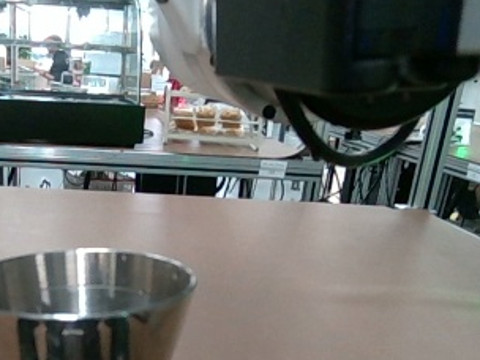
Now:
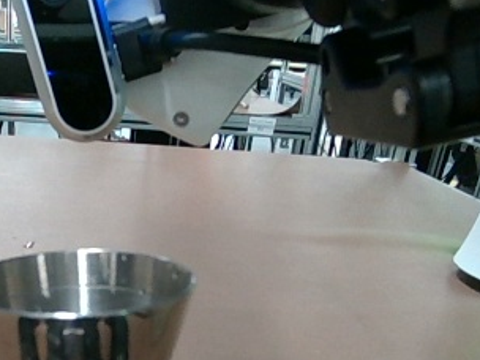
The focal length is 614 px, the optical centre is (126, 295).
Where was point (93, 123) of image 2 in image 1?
moved
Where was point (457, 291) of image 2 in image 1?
out of view
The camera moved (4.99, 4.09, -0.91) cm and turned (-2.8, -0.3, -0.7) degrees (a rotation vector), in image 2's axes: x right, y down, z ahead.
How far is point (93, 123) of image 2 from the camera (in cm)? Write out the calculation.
Match in image 1: it moved, so can't triangulate
Depth by eye ≈ 22.6 cm
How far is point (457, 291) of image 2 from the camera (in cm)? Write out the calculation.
Match in image 1: out of view, so can't triangulate
Depth by eye ≈ 62.2 cm
